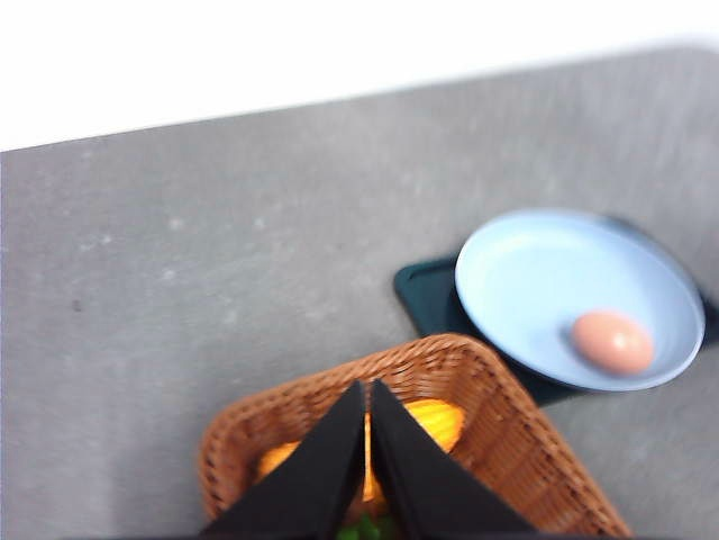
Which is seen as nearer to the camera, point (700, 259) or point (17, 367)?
point (17, 367)

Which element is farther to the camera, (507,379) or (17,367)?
(17,367)

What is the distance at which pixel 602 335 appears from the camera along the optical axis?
1.331 feet

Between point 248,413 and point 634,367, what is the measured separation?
0.290m

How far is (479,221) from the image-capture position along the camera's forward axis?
55.6cm

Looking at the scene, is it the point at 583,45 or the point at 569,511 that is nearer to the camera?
the point at 569,511

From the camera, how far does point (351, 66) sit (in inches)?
28.20

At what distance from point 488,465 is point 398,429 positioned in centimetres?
26.6

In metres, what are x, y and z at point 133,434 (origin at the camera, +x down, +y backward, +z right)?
(0.117, -0.362, -0.170)

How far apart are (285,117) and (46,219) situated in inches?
12.33

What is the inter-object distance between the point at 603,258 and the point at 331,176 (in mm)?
309

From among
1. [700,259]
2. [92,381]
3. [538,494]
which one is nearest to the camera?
[538,494]

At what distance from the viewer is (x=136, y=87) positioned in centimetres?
61.5

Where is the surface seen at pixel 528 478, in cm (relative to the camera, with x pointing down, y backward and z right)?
(12.7, -31.2, 9.4)

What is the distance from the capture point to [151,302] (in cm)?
45.0

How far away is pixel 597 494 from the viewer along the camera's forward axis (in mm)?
284

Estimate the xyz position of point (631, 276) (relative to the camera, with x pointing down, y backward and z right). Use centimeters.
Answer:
(0.6, -48.6, 24.4)

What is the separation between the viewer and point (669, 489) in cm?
35.6

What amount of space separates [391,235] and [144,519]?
0.327 m

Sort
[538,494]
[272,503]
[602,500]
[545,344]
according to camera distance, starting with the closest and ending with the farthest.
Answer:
[272,503] < [602,500] < [538,494] < [545,344]

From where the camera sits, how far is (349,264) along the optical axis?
0.496 m

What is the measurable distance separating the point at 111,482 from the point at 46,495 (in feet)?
0.130

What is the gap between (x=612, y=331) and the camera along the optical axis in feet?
1.329
